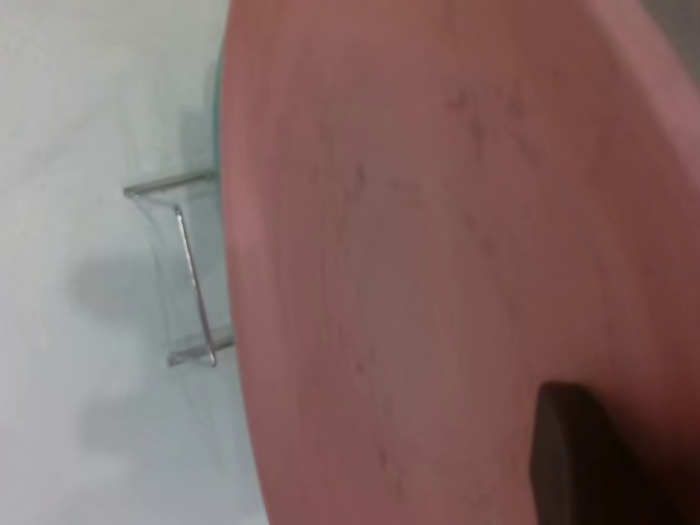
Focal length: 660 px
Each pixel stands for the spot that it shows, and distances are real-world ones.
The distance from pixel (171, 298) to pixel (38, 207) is 0.075m.
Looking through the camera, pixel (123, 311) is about 0.331m away.
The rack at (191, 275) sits 0.342m from the camera.
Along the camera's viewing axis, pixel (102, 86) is 0.326m out.
